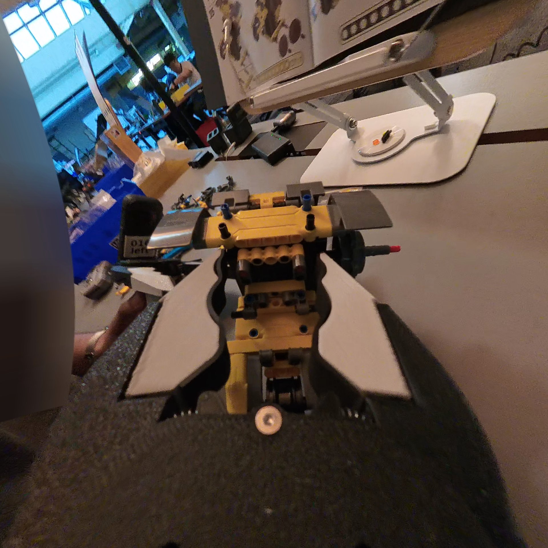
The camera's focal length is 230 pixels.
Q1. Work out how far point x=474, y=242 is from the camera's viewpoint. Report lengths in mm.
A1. 201 millimeters

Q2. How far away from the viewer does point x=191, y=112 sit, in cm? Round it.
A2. 377 centimeters

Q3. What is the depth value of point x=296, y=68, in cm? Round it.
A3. 24 centimeters

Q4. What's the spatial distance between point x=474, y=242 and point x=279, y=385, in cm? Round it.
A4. 21 centimeters

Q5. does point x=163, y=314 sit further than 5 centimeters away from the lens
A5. yes

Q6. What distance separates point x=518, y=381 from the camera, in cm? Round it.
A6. 14 centimeters

